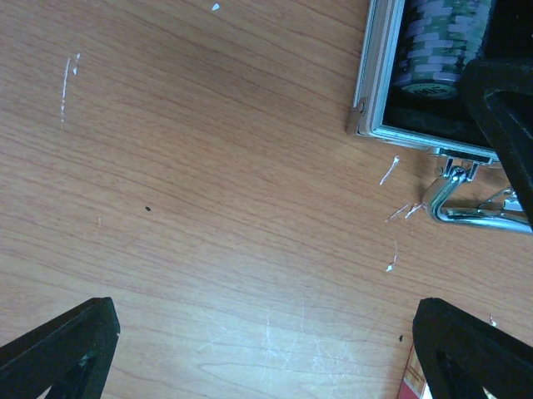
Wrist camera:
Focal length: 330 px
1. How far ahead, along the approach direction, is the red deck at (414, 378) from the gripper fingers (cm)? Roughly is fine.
6 cm
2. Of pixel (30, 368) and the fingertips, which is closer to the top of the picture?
the fingertips
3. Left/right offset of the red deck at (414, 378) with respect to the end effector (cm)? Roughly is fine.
right by 9 cm
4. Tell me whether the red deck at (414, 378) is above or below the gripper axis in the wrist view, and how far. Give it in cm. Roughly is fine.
down by 11 cm
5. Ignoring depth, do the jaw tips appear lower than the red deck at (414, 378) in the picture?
no
